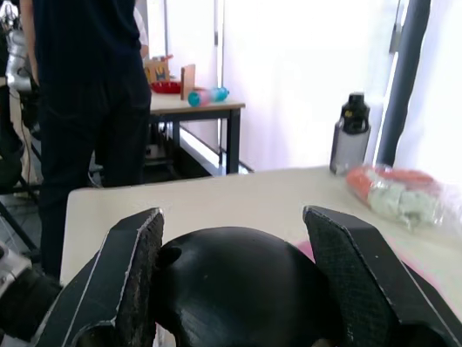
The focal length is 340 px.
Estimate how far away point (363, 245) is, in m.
0.069
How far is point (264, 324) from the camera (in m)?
0.066
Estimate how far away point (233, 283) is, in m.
0.072
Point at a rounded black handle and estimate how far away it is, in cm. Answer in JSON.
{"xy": [241, 301], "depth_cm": 6.9}
